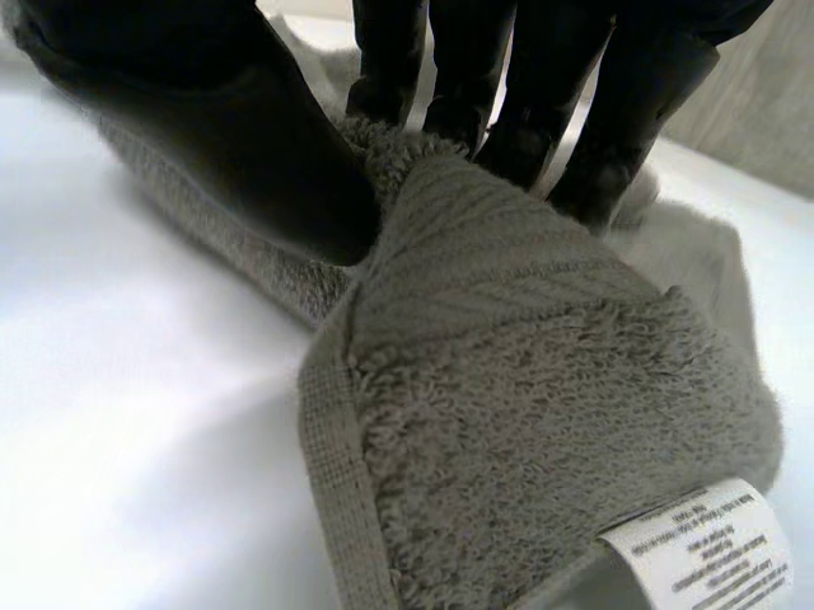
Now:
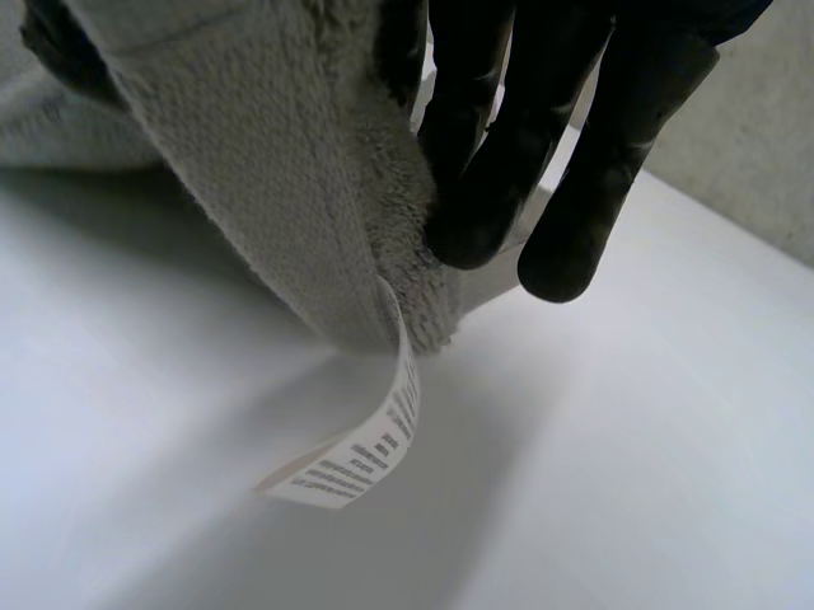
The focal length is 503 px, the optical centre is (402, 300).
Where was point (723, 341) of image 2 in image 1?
out of view
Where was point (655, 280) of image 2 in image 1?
out of view
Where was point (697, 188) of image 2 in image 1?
out of view
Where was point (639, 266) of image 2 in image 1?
out of view
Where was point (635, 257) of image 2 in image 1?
out of view
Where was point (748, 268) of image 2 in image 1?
out of view
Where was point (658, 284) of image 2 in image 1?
out of view
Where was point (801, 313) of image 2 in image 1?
out of view
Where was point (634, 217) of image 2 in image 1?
out of view
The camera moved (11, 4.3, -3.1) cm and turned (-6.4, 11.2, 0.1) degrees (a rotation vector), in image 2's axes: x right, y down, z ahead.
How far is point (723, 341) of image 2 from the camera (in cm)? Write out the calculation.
Same point in image 1: out of view, so can't triangulate
Estimated depth ≈ 35.5 cm
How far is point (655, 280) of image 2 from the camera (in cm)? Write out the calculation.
Same point in image 1: out of view, so can't triangulate
Estimated depth ≈ 38.8 cm
